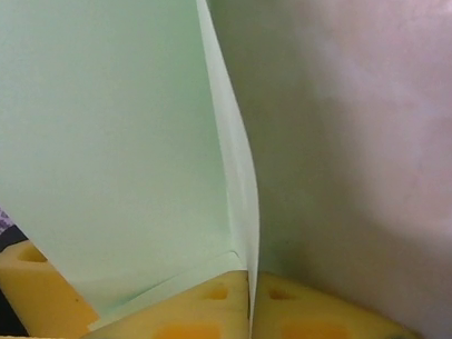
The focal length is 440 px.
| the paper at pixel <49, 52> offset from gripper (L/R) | left 0.038 m |
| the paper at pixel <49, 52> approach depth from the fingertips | 0.013 m |
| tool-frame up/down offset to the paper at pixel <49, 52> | up 0.049 m |
